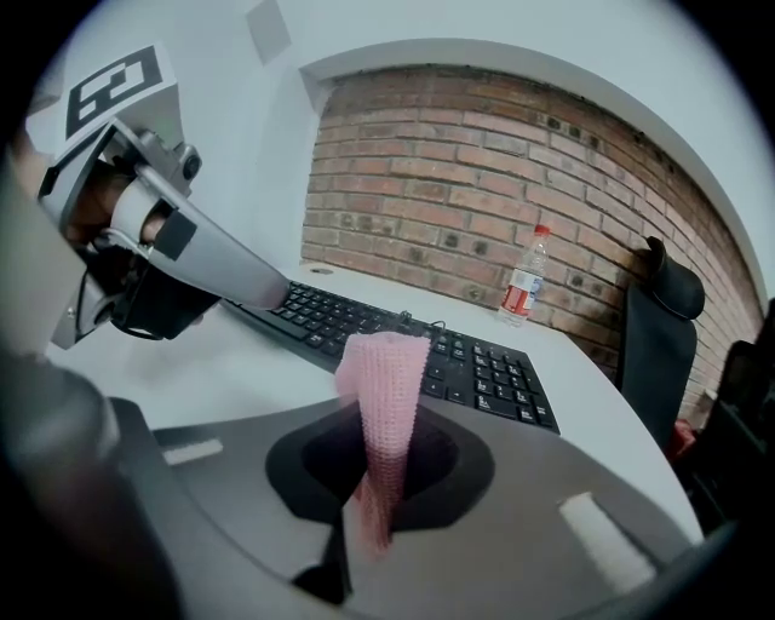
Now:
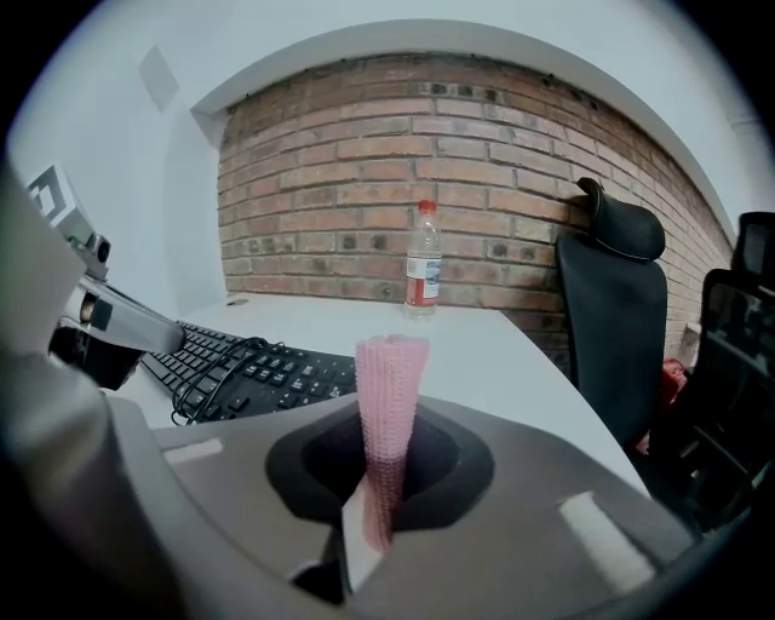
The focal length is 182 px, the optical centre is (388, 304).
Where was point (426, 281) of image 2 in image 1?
[529, 294]
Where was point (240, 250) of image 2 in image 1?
[329, 220]
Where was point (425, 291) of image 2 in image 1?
[526, 302]
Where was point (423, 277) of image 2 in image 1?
[527, 290]
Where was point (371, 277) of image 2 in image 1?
[463, 277]
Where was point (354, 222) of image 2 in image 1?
[461, 223]
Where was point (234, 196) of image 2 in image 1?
[333, 166]
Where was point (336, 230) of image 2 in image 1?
[441, 226]
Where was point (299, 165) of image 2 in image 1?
[415, 155]
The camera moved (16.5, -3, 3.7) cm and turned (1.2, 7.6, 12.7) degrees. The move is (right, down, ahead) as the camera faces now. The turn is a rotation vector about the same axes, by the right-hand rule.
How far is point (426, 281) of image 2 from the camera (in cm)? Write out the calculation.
In image 1: (529, 294)
Lens distortion: too large to triangulate
Depth by eye ≈ 32.0 cm
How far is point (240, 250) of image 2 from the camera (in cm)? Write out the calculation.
In image 1: (329, 220)
Lens distortion: too large to triangulate
Depth by eye ≈ 49.1 cm
